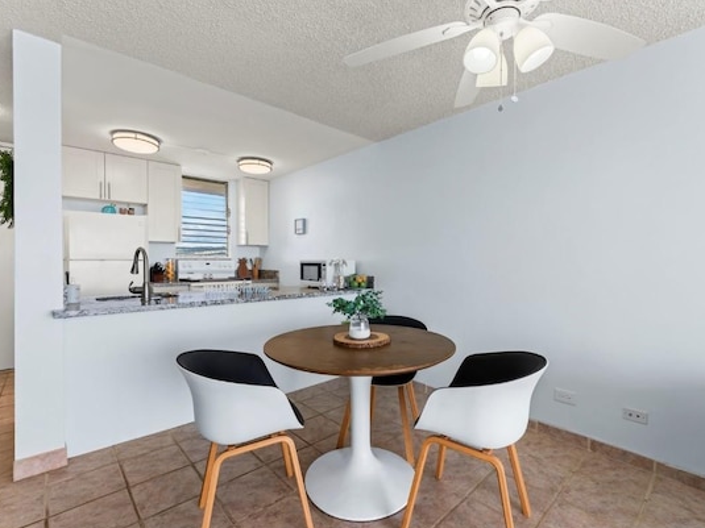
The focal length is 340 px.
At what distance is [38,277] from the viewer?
75.8 inches

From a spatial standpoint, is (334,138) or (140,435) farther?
(334,138)

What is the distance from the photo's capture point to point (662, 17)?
1732mm

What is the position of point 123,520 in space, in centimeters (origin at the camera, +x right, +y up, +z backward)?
(-105, -118, -158)

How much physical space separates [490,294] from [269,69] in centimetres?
228

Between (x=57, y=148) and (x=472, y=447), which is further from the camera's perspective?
(x=57, y=148)

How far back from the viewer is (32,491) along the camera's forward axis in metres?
1.78

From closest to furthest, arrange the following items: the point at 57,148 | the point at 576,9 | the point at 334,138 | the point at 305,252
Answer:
the point at 576,9, the point at 57,148, the point at 334,138, the point at 305,252

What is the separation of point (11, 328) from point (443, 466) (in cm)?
446

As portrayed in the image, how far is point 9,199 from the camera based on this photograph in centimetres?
207

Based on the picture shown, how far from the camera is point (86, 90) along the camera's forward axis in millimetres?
2542

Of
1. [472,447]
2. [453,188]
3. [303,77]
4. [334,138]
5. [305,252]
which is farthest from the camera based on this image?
[305,252]

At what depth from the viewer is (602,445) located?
2.10m

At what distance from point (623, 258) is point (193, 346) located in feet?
9.56

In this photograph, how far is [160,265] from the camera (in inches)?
184

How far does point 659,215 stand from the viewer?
75.8 inches

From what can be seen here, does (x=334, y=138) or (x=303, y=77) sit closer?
(x=303, y=77)

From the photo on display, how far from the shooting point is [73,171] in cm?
381

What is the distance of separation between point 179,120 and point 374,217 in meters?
2.02

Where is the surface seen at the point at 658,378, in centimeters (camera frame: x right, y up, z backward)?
(177, -66, -192)

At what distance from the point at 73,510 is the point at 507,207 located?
10.3ft

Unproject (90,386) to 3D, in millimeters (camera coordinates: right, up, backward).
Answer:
(-1600, -750, -2106)

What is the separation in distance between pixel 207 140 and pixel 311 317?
2145mm
